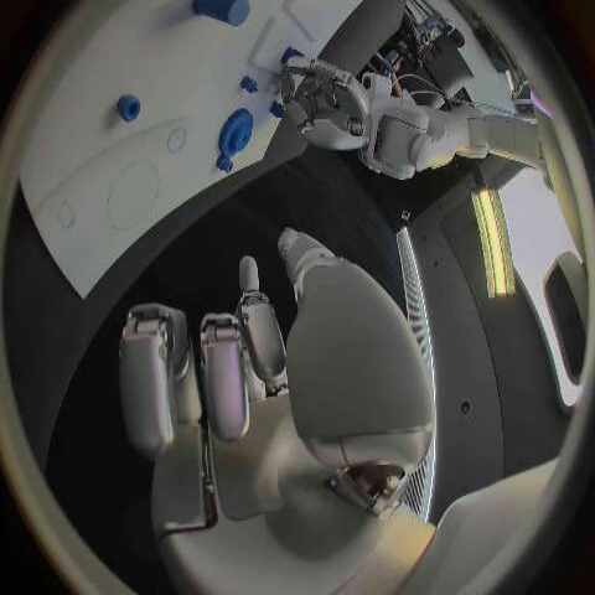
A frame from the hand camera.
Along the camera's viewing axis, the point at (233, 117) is 165 millimetres out.
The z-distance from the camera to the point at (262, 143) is 299 millimetres.
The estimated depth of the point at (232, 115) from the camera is 165 millimetres.
